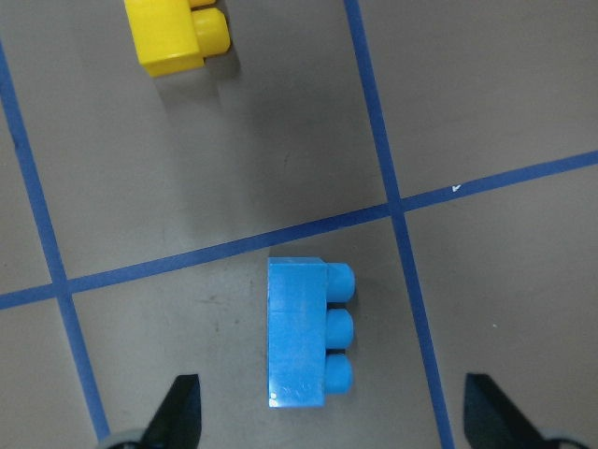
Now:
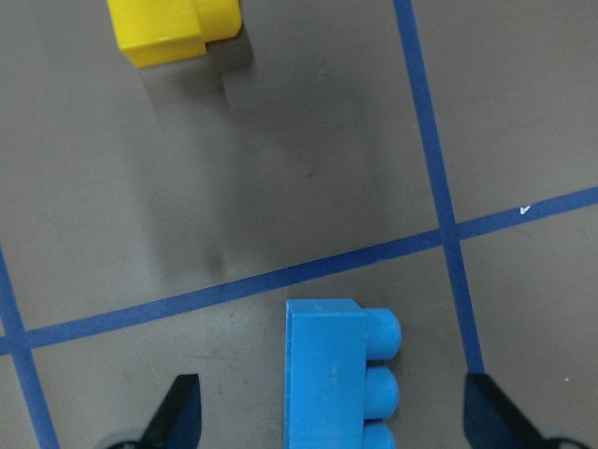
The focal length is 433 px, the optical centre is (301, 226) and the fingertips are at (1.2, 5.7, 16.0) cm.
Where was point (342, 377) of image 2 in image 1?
[308, 313]
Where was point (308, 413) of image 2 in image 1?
[283, 341]
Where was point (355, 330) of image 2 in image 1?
[318, 277]
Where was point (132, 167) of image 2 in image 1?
[148, 155]
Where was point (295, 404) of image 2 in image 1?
[273, 334]
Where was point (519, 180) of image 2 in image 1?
[451, 164]
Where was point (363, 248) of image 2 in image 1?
[328, 217]
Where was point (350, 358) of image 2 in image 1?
[314, 299]
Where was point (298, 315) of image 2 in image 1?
[274, 265]
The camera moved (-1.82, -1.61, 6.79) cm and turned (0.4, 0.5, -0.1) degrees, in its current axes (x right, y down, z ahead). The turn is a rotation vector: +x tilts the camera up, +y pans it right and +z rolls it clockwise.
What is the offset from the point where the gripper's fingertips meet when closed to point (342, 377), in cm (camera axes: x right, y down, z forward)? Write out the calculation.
Same point in image 1: (308, 313)
Lens distortion: small
With the camera's turn undone = (308, 313) rotated by (-0.4, -0.5, 0.1) degrees = (304, 316)
Disparity in y = 316 − 377 = -61 px
Pixels from centre = 316 − 226 = 90 px
Depth = (focal length × move down − pixels from centre × move ahead) / disparity = (433 × (-1.61) − 90 × 6.79) / (-61) = (-697.13 − 611.1) / (-61) = -1308.23 / (-61) = 21.4 cm
Right of the camera = (x − centre x) × depth / focal length = (342 − 301) × 21.4 / 433 = 2.0 cm
Down from the camera = (y − centre y) × depth / focal length = (377 − 226) × 21.4 / 433 = 7.5 cm
Offset = (right, down, depth) − fingertips = (2.0, 7.5, 21.4) − (1.2, 5.7, 16.0) = (0.8, 1.8, 5.4) cm
Would closing now pinch that exact spot? no
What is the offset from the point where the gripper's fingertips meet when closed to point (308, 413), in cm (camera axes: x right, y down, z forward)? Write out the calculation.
Same point in image 1: (283, 341)
Lens distortion: small
With the camera's turn undone = (283, 341) rotated by (-0.4, -0.5, 0.1) degrees = (279, 344)
Disparity in y = 344 − 413 = -69 px
Pixels from centre = 344 − 226 = 118 px
Depth = (focal length × move down − pixels from centre × move ahead) / disparity = (433 × (-1.61) − 118 × 6.79) / (-69) = (-697.13 − 801.22) / (-69) = -1498.35 / (-69) = 21.7 cm
Right of the camera = (x − centre x) × depth / focal length = (308 − 301) × 21.7 / 433 = 0.4 cm
Down from the camera = (y − centre y) × depth / focal length = (413 − 226) × 21.7 / 433 = 9.4 cm
Offset = (right, down, depth) − fingertips = (0.4, 9.4, 21.7) − (1.2, 5.7, 16.0) = (-0.8, 3.7, 5.7) cm
Would closing now pinch that exact spot? no
